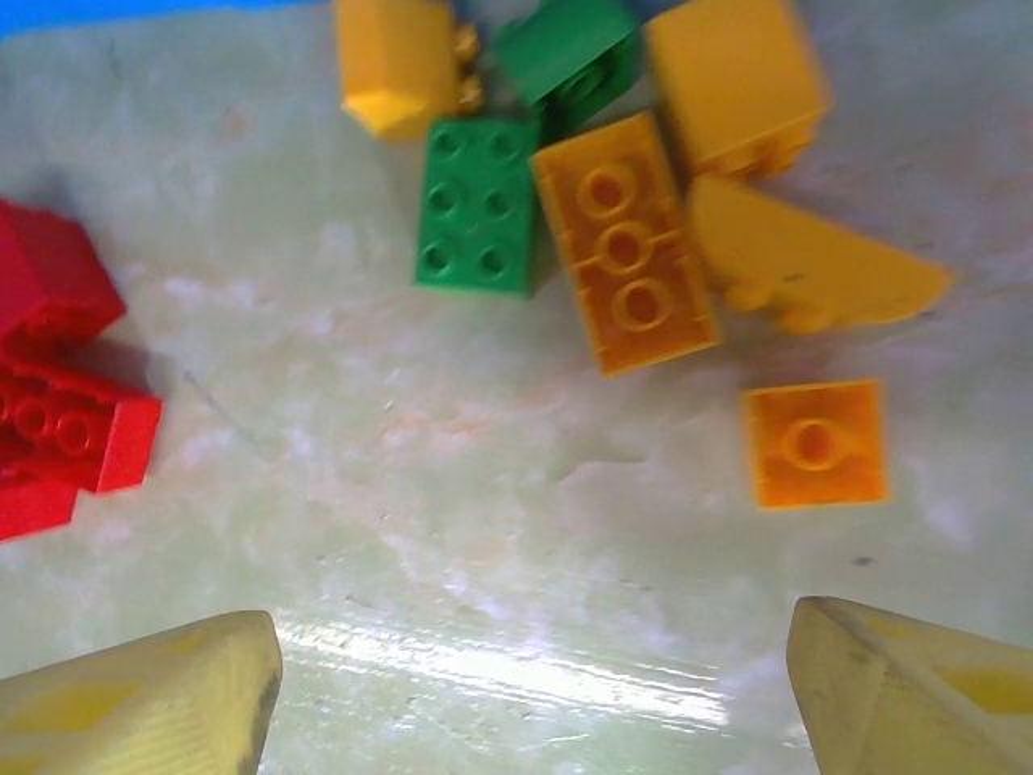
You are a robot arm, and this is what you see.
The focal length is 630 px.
<question>Would cropping away the left half of the photo leave the single-stud orange brick seen at 815,435 in it?</question>
<answer>Yes</answer>
<question>After turning the picture upside down, would the green brick seen at 478,186 end up nearer the bottom edge than the single-stud orange brick seen at 815,435?</question>
<answer>Yes</answer>
